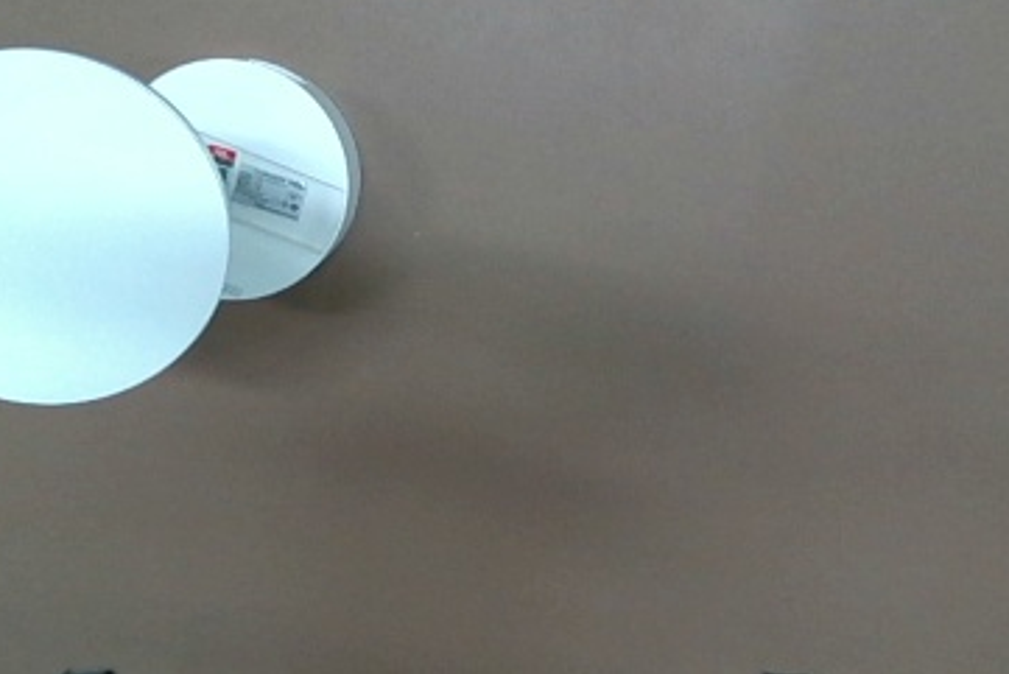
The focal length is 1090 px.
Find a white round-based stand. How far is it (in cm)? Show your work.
Location: (280, 144)
Endpoints: (236, 60), (307, 272)
Size in the image = sqrt((307 - 236)^2 + (272 - 60)^2) = 224 px
Physical size: about 10.7 cm
Distance from the camera = focal length * physical size / size in the image = 1090 * 10.7 / 224 = 52.1 cm
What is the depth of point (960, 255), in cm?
55.8
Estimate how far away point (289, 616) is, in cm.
60.2
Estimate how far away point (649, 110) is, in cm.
54.6
